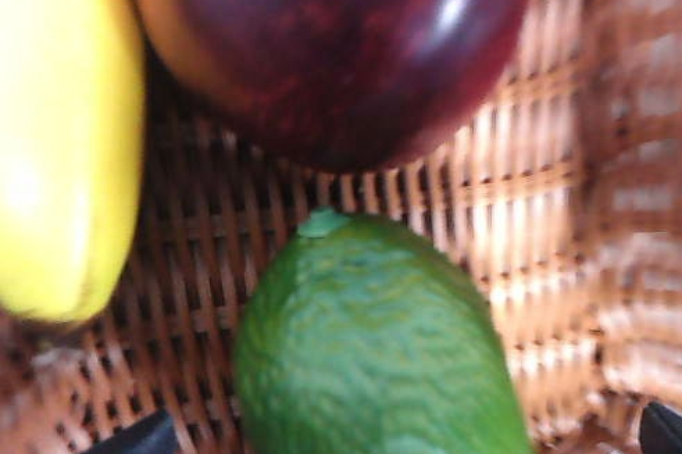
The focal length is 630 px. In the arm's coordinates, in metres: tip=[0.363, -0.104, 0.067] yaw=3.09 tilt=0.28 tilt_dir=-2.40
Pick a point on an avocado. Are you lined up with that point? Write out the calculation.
Avocado: at (388, 418)
Going straight down, the gripper lands at: (415, 424)
Gap right in the picture ≈ -0.008 m
Gap up in the picture ≈ 0.009 m
Picture right, in the arm's axes = (cos(yaw), sin(yaw)) = (cos(3.09), sin(3.09)) = (-0.999, 0.052)
Picture up, in the arm's axes = (-sin(yaw), cos(yaw)) = (-0.052, -0.999)
Move = gap right × picture right + gap up × picture up = -0.008 × (-0.999, 0.052) + 0.009 × (-0.052, -0.999) = (0.008, -0.009) m
Goal = tip + move = (0.363, -0.104) + (0.008, -0.009) = (0.371, -0.113) m
Distance to move = √(0.008² + (-0.009)²) = 0.012 m
Lined up (within 0.02 m)? 0.012 < 0.02, so yes
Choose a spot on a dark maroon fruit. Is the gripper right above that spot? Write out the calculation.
Dark maroon fruit: at (338, 36)
Going straight down, the gripper lands at: (415, 424)
Gap right in the picture ≈ -0.016 m
Gap up in the picture ≈ 0.068 m
Picture right, in the arm's axes = (cos(yaw), sin(yaw)) = (cos(3.09), sin(3.09)) = (-0.999, 0.052)
Picture up, in the arm's axes = (-sin(yaw), cos(yaw)) = (-0.052, -0.999)
Move = gap right × picture right + gap up × picture up = -0.016 × (-0.999, 0.052) + 0.068 × (-0.052, -0.999) = (0.012, -0.069) m
Goal = tip + move = (0.363, -0.104) + (0.012, -0.069) = (0.375, -0.173) m
Distance to move = √(0.012² + (-0.069)²) = 0.070 m
Lined up (within 0.02 m)? 0.070 ≥ 0.02, so no
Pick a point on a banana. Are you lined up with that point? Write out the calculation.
Banana: at (46, 121)
Going straight down, the gripper lands at: (415, 424)
Gap right in the picture ≈ -0.061 m
Gap up in the picture ≈ 0.057 m
Picture right, in the arm's axes = (cos(yaw), sin(yaw)) = (cos(3.09), sin(3.09)) = (-0.999, 0.052)
Picture up, in the arm's axes = (-sin(yaw), cos(yaw)) = (-0.052, -0.999)
Move = gap right × picture right + gap up × picture up = -0.061 × (-0.999, 0.052) + 0.057 × (-0.052, -0.999) = (0.058, -0.060) m
Goal = tip + move = (0.363, -0.104) + (0.058, -0.060) = (0.421, -0.164) m
Distance to move = √(0.058² + (-0.060)²) = 0.083 m
Lined up (within 0.02 m)? 0.083 ≥ 0.02, so no
